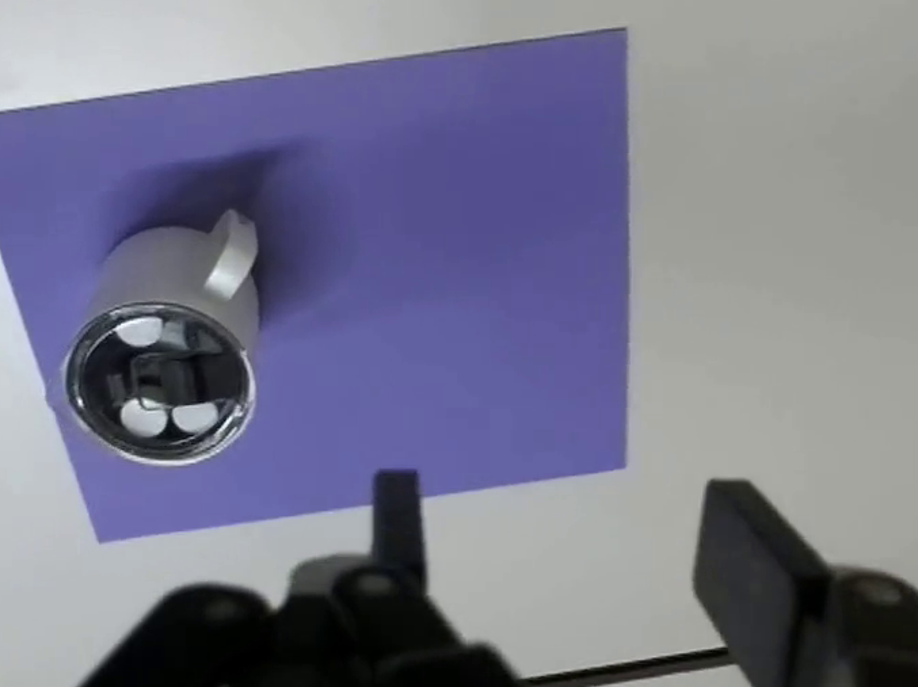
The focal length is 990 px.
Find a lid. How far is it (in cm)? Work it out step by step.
Location: (160, 380)
Opposite edges: (65, 384), (252, 384)
Apparent size = 252 - 65 = 187 px
Physical size ≈ 8.2 cm
Depth = focal length * physical size / apparent size = 990 * 8.2 / 187 = 43.4 cm
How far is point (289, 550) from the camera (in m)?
0.62
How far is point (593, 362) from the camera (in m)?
0.57
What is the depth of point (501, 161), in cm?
50.7
